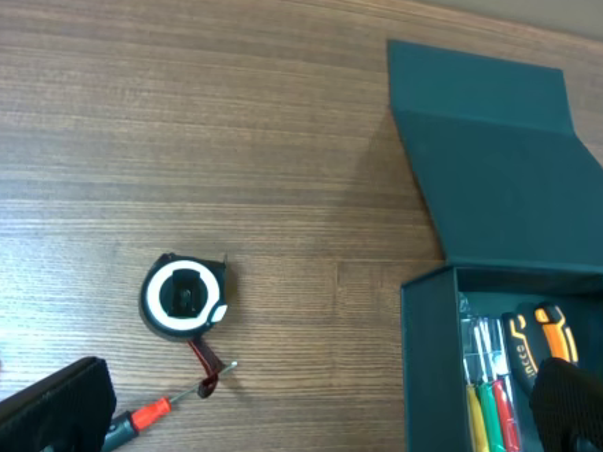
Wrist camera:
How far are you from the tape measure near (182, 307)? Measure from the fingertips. Roughly 209 mm.
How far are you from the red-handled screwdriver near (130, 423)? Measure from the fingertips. Roughly 235 mm.
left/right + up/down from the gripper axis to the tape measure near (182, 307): 90 mm left, 101 mm down.
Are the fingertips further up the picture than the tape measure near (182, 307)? No.
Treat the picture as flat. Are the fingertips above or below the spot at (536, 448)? Above.
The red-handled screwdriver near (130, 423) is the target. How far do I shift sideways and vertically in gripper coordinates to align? 121 mm left, 162 mm down.
